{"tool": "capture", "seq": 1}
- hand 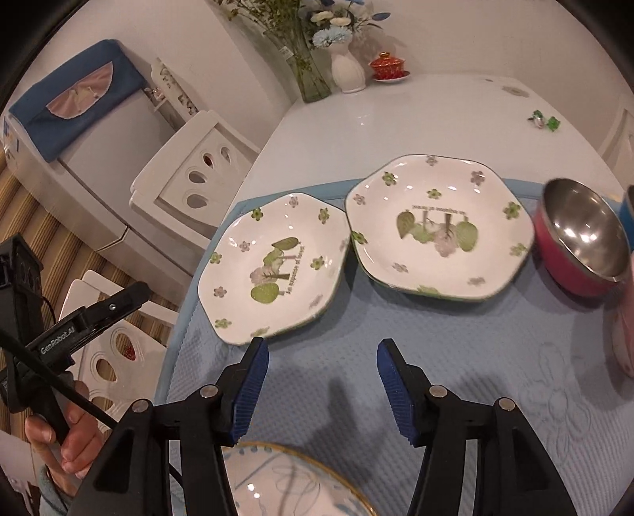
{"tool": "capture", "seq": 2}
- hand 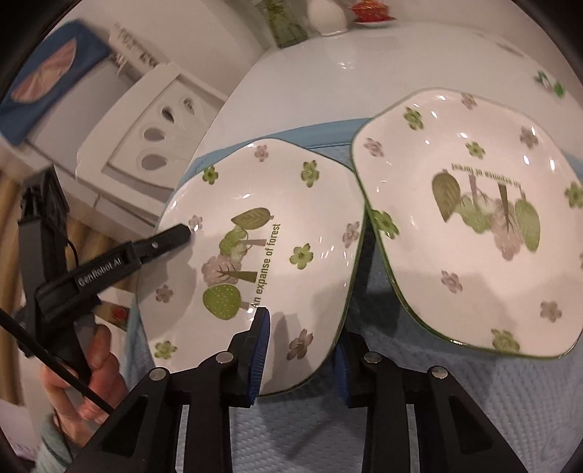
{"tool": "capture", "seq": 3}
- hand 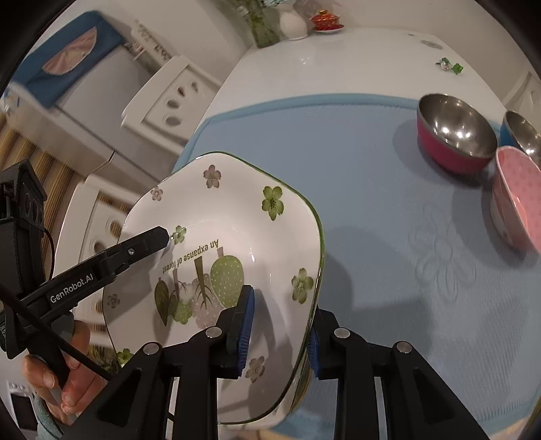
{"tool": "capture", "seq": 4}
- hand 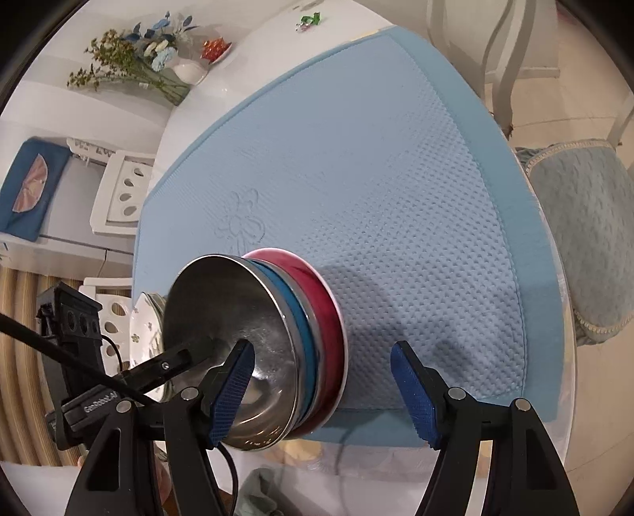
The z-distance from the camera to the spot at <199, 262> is 14 cm.
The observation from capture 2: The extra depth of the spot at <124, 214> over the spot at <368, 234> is 51 cm.
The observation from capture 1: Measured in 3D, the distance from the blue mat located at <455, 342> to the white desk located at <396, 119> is 41 cm.
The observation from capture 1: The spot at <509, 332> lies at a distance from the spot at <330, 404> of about 16 cm.
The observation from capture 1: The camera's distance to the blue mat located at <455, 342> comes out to 16 cm.
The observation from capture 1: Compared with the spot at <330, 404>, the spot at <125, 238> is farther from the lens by 47 cm.
